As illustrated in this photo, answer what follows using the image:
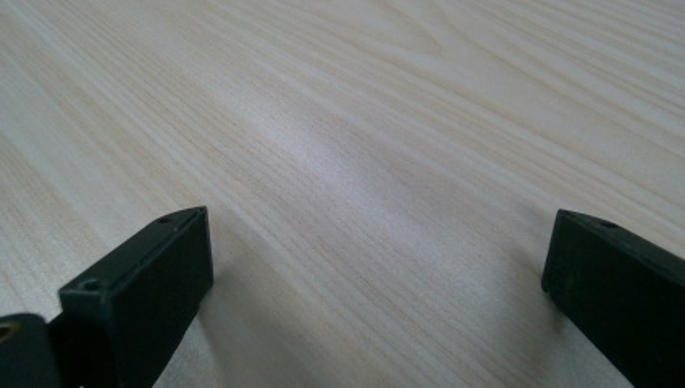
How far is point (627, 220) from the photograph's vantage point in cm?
10.6

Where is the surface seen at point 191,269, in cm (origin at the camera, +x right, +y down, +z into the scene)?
(-3.2, 1.6, 7.4)

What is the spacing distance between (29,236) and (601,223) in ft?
0.493

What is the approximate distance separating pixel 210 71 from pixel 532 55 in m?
0.126

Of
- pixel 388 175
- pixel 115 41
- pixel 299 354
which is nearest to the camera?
pixel 299 354

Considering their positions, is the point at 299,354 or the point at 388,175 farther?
the point at 388,175

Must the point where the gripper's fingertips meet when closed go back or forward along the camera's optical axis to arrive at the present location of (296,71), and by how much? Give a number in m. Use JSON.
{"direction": "forward", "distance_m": 0.022}

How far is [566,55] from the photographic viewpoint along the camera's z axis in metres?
0.139

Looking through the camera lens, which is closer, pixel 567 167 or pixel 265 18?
pixel 567 167

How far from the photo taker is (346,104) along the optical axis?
12.7 centimetres

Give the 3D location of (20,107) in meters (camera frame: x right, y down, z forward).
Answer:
(-0.117, -0.031, 0.127)

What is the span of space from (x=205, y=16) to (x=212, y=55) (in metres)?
0.025

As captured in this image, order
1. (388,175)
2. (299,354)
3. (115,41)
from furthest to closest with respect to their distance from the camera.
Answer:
(115,41), (388,175), (299,354)

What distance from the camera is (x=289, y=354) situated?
0.293 feet

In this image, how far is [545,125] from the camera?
4.83 inches

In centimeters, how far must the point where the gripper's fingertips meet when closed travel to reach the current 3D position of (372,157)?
1.9

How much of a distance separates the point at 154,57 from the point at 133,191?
0.199ft

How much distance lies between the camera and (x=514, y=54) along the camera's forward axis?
0.456 ft

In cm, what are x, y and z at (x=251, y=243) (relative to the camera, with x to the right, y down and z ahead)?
(-2.7, 1.5, 10.3)

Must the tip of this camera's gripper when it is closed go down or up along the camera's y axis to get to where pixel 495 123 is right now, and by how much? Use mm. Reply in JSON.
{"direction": "up", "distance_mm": 31}

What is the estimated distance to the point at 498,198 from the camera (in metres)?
0.110

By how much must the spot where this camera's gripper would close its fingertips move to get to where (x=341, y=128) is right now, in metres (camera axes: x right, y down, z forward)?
(-0.009, -0.029, 0.010)

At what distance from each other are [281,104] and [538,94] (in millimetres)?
95

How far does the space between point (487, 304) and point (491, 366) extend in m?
0.015

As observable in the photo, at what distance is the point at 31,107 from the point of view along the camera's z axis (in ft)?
0.417

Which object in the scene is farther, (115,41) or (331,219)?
(115,41)

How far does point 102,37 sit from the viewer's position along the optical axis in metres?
0.144
